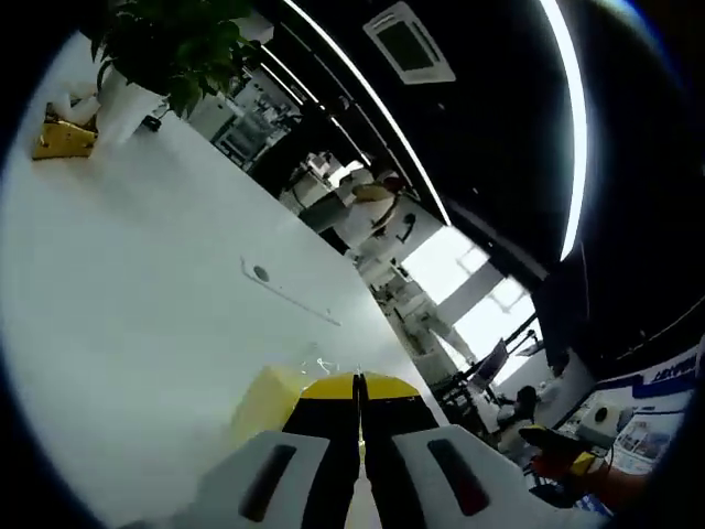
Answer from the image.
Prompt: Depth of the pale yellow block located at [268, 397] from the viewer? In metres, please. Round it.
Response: Close to 0.24 m.

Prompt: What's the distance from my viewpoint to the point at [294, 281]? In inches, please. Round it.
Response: It's roughly 22 in from the lens.

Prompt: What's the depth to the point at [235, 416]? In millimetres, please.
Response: Looks like 185 mm.

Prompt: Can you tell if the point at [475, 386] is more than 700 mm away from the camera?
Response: Yes

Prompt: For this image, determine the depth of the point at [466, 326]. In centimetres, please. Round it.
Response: It's 441 cm away.

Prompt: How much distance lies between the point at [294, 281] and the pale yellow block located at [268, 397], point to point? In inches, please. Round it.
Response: roughly 13 in

